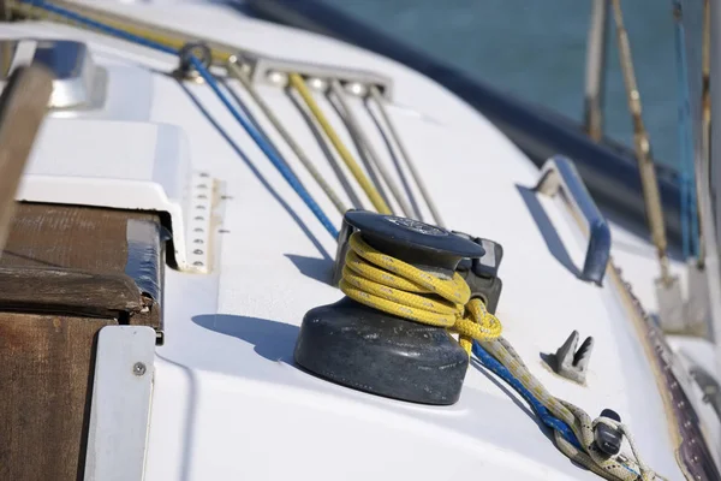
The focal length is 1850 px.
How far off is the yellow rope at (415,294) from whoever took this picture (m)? around 1.421 metres
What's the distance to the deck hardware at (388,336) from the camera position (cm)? around 141.8 centimetres
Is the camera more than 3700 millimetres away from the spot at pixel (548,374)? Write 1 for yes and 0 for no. 0
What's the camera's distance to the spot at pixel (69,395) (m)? around 1.375 metres
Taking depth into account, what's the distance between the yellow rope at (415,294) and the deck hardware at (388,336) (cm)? around 3.8 centimetres
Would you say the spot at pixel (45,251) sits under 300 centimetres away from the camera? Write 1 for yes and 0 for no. 1
